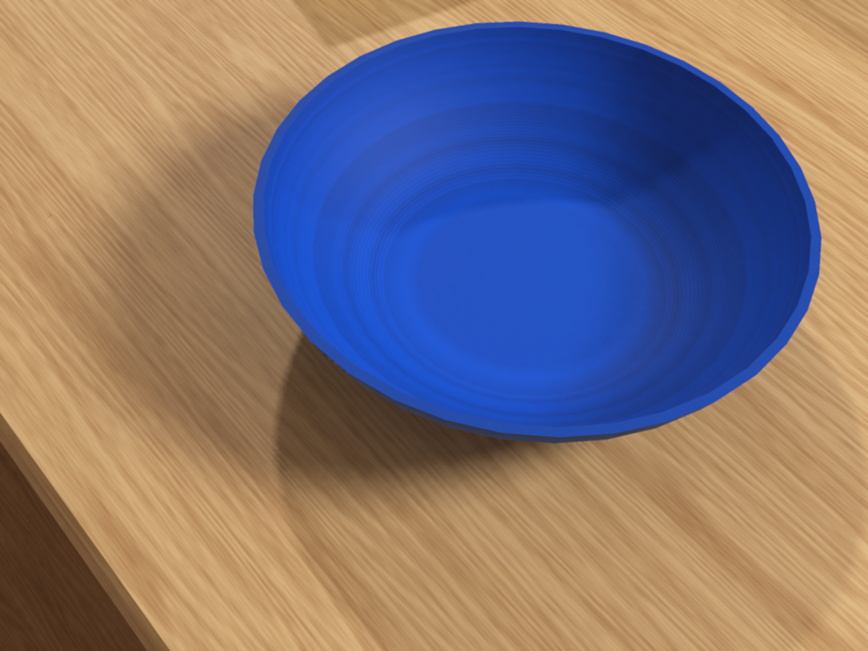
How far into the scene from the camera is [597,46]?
39.7cm

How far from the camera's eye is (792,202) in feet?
1.17

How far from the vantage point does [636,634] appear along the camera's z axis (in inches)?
12.16

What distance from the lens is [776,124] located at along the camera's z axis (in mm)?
433

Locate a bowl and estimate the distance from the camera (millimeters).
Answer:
(537, 231), 391 millimeters

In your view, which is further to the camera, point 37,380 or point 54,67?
point 54,67

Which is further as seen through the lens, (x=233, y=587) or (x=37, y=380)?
(x=37, y=380)

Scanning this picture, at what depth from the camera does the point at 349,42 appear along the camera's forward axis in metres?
0.45

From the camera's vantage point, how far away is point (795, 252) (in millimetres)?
346

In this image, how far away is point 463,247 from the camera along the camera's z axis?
15.17 inches

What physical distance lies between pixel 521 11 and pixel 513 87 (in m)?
0.08

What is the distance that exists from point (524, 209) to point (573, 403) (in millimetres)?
82

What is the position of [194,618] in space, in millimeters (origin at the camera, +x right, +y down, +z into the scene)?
(-62, 77, 307)

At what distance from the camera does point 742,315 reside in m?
0.35

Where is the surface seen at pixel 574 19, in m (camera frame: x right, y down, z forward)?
(0.056, -0.121, 0.467)

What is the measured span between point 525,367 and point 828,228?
12.5 cm

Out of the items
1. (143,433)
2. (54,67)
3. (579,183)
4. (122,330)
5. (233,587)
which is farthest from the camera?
(54,67)

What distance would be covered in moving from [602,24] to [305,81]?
12.1cm
